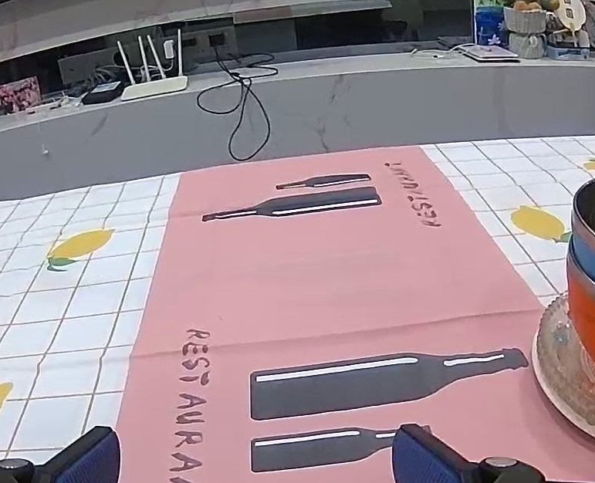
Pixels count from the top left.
camera depth of the tablecloth @ (68, 316) ... 15 inches
camera-to-pixel (302, 214) distance ... 21 inches
Euclidean distance pixel (306, 39) to the tablecloth @ (68, 316) ... 61 inches
